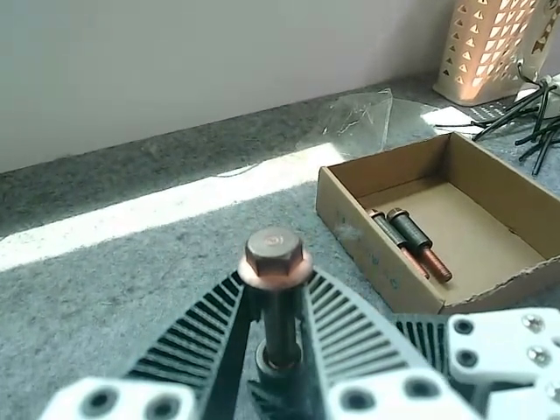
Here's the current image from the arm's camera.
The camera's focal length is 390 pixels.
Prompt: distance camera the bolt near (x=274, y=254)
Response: 10.1 centimetres or so.

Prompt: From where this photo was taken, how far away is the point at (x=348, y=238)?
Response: I'd say 32.0 centimetres.

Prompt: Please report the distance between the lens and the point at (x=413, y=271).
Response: Depth: 25.2 centimetres.

